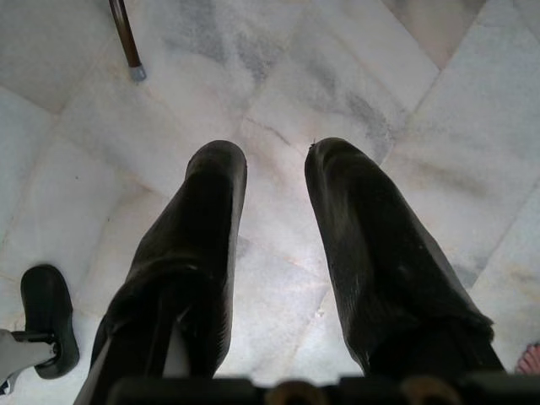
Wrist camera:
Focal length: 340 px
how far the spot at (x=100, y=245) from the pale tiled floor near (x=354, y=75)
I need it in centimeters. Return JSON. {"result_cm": 58.5}
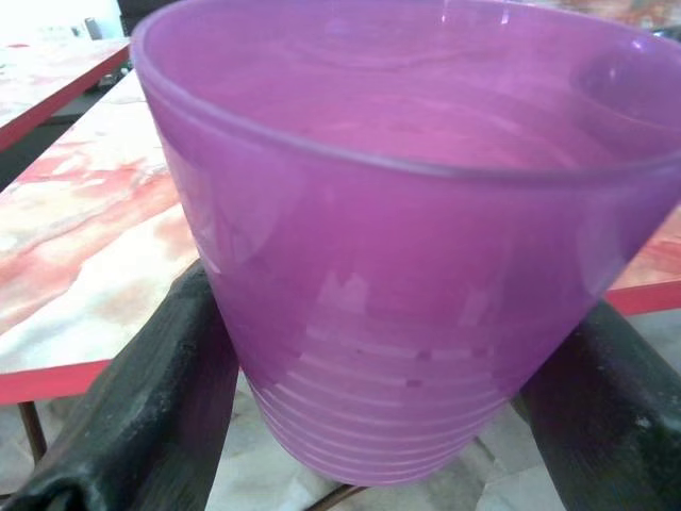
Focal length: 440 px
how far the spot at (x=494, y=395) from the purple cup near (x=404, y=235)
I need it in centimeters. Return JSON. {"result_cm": 3.7}
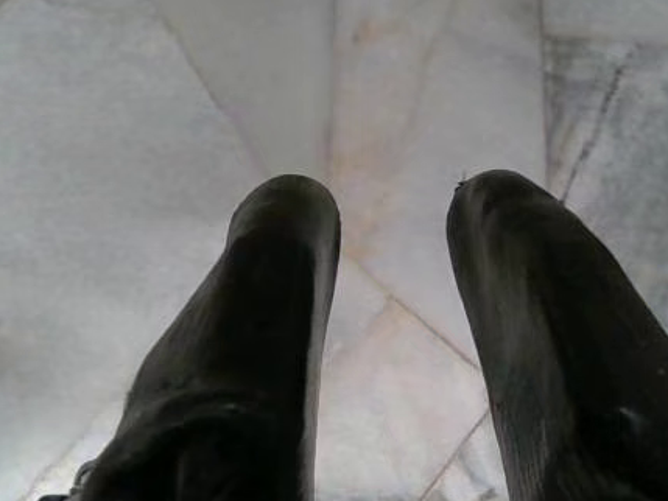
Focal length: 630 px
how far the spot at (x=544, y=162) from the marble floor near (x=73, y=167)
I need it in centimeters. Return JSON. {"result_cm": 49.8}
